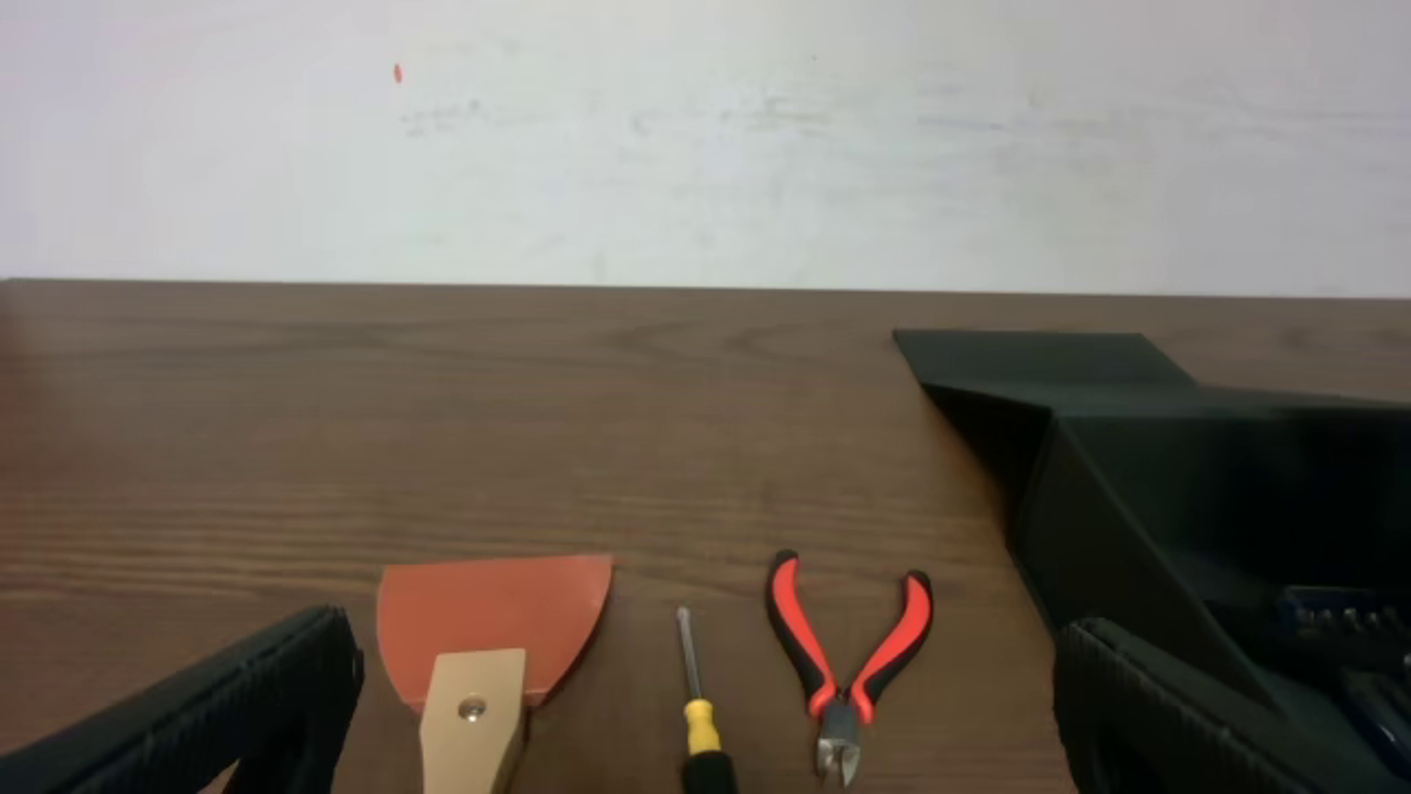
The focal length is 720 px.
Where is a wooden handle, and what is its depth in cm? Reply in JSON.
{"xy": [472, 713], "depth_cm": 25.7}
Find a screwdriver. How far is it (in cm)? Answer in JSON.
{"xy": [702, 739], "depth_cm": 25.3}
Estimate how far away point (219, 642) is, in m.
0.294
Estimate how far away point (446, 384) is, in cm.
48.2
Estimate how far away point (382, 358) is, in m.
0.511
